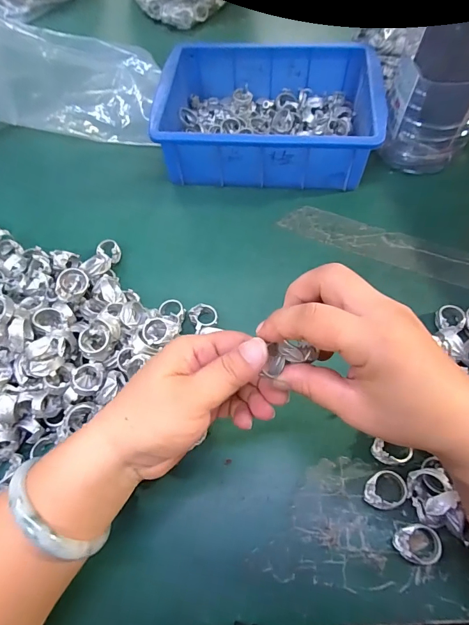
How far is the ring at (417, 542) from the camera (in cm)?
25.9
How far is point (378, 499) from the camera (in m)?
0.271
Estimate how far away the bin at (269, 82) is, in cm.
44.2
